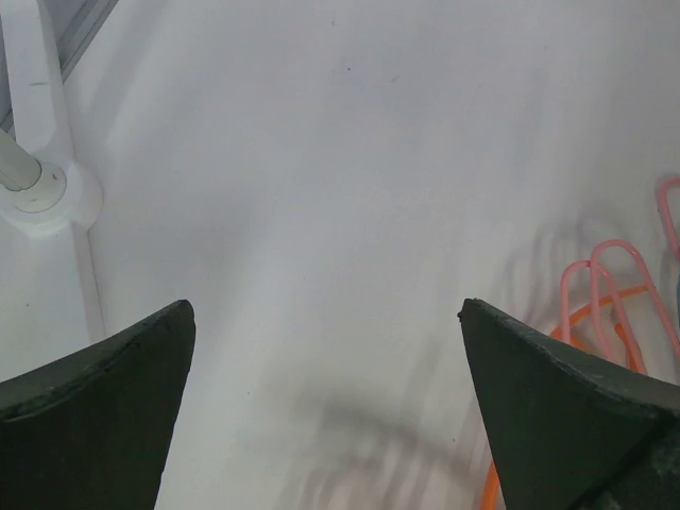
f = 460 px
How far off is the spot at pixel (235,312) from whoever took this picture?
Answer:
29.2 cm
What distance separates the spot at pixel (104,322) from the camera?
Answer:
29.1 cm
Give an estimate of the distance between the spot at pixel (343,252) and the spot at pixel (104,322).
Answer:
16.2 cm
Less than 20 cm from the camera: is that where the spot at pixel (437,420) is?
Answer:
no
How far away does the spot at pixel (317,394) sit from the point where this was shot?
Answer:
27.7 cm
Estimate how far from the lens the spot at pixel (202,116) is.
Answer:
33.7 cm
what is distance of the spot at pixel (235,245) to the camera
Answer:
30.6 cm
